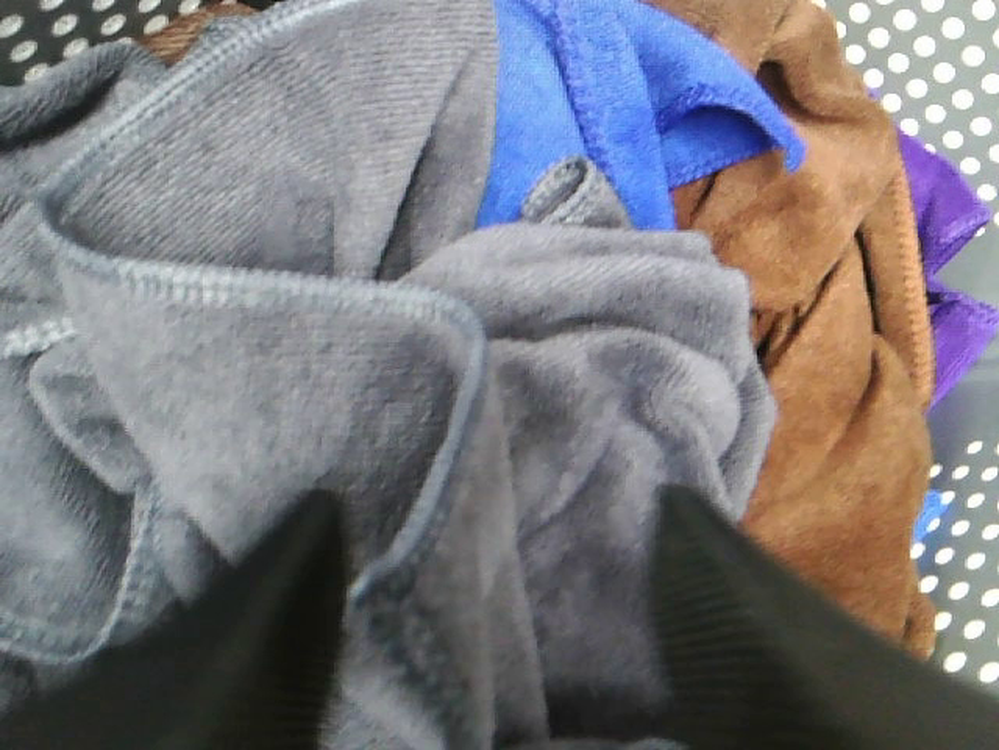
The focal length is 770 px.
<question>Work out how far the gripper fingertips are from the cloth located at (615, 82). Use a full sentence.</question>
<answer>Distance from the claw tips to the cloth located at (615, 82) is estimated at 13.0 centimetres.</answer>
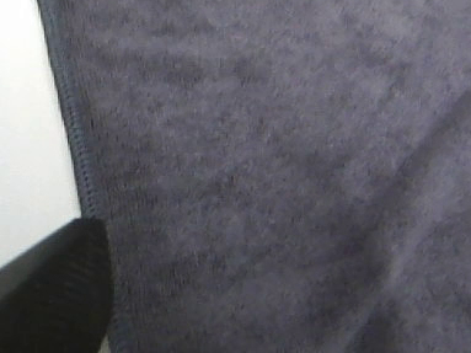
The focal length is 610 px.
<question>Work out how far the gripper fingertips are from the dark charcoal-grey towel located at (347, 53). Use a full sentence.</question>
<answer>Distance from the claw tips to the dark charcoal-grey towel located at (347, 53) is estimated at 15.3 centimetres.</answer>
